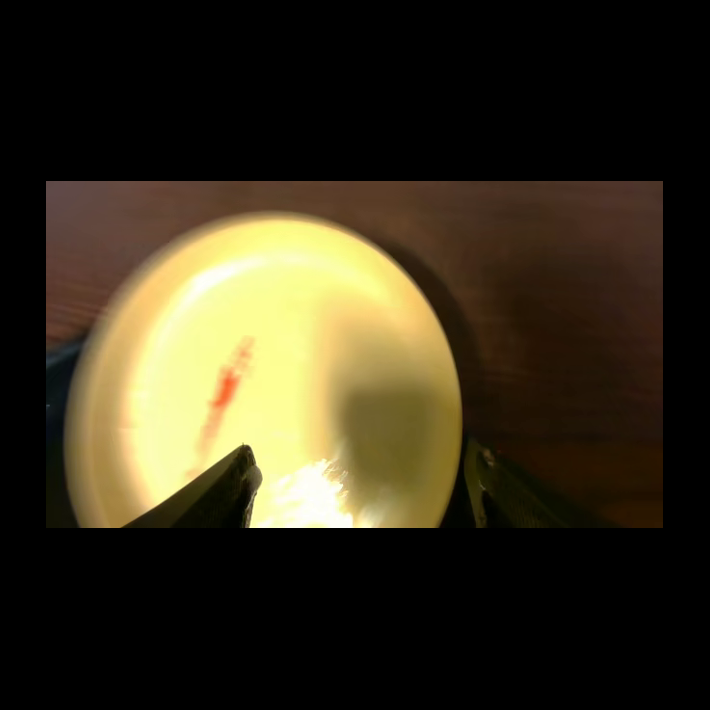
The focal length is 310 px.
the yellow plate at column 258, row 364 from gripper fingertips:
8.3 cm.
